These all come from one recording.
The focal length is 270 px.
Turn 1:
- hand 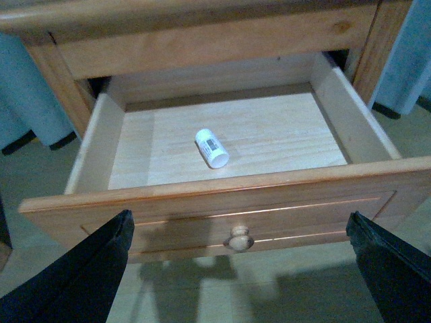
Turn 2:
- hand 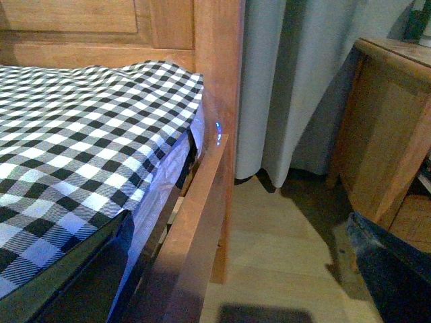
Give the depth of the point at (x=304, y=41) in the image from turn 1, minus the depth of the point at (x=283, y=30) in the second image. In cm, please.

-43.6 cm

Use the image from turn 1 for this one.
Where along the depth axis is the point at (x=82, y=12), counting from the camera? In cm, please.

27.6 cm

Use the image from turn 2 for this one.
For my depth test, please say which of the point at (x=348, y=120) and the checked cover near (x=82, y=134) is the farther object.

the point at (x=348, y=120)

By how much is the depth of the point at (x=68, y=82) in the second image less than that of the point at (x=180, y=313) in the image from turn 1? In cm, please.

17.8 cm

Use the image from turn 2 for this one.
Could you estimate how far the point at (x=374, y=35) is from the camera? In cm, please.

73.7 cm

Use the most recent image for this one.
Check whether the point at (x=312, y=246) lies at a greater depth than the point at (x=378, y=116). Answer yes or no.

yes

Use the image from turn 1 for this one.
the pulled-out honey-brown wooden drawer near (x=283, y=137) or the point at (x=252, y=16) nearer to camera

the point at (x=252, y=16)

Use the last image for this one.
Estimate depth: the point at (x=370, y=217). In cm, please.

57.6 cm

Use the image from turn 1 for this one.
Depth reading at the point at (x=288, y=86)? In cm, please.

49.8 cm

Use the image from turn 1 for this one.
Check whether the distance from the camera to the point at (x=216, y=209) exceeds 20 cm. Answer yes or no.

yes

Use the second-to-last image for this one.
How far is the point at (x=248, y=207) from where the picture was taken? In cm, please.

25.0 cm

